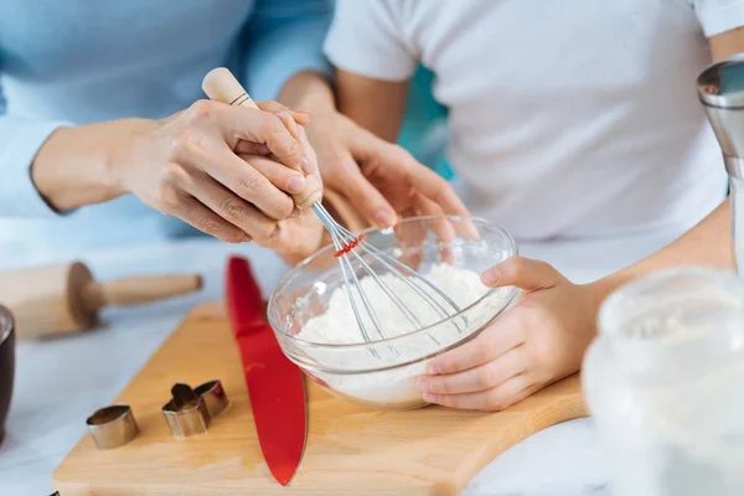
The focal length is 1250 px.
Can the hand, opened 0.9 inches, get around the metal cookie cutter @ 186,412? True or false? False
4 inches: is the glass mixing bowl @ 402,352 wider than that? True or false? True
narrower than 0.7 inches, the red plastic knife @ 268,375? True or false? False
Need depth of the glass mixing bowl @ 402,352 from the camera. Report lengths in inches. Roughly 32.7 inches.
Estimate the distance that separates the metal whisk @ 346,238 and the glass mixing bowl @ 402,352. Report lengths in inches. Straight line: 4.0 inches.
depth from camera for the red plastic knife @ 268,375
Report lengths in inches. Close to 37.6 inches.
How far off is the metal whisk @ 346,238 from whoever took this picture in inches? The depth is 34.8 inches.
